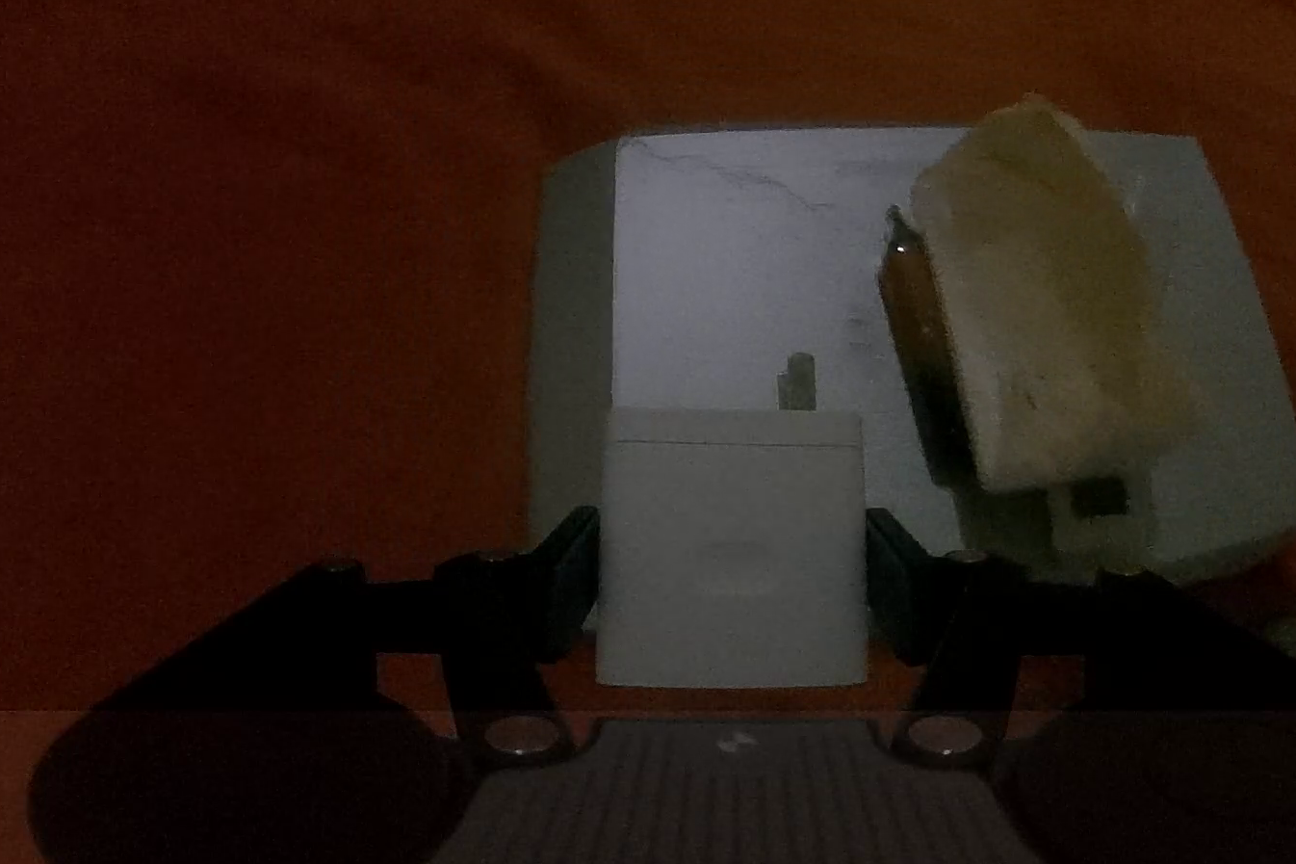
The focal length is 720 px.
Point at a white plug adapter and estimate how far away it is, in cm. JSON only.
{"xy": [733, 583], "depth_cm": 12.5}
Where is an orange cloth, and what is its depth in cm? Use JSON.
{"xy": [357, 169], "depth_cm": 34.6}
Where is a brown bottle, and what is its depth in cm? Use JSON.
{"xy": [916, 323], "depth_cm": 29.8}
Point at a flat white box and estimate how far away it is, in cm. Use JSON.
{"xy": [704, 265], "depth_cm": 32.0}
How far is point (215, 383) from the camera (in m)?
0.292
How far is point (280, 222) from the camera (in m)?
0.330
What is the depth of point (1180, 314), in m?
0.317
